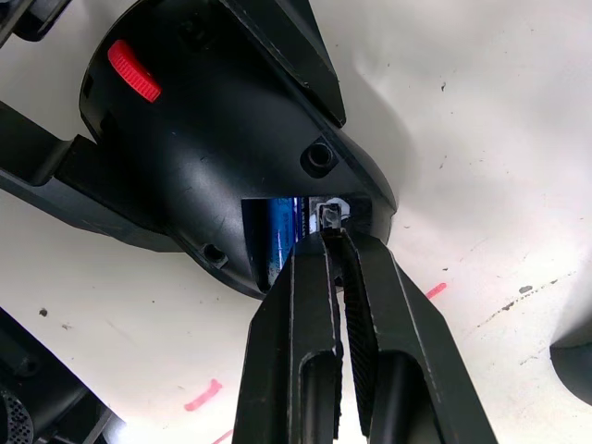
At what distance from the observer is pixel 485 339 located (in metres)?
0.14

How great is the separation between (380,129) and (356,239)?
0.143 feet

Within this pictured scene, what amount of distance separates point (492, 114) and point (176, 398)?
16.5 cm

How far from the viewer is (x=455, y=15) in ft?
0.35

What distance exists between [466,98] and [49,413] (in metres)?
0.33

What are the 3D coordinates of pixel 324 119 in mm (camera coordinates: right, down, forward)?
(7, -26, 94)

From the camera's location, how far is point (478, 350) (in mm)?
139

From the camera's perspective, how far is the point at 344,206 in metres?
0.10

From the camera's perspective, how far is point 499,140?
11.6 centimetres

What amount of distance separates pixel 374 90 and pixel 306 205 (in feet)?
0.14

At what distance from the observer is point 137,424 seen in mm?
161

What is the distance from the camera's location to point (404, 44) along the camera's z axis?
111mm

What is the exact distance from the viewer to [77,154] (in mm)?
96

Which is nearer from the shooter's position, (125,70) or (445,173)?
(125,70)

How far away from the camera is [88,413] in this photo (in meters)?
0.29

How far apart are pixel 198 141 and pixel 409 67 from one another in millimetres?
69

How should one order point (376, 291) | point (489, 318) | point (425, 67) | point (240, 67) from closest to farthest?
point (376, 291) → point (240, 67) → point (425, 67) → point (489, 318)

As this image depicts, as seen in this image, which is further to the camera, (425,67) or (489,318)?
(489,318)

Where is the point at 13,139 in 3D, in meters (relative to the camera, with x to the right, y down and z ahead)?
(-0.070, -0.020, 0.090)

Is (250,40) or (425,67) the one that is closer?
(250,40)

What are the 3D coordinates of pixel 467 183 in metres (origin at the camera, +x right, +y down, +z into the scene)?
(0.057, -0.012, 0.121)

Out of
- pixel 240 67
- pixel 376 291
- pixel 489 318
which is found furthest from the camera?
pixel 489 318

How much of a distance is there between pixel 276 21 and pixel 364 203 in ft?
0.16
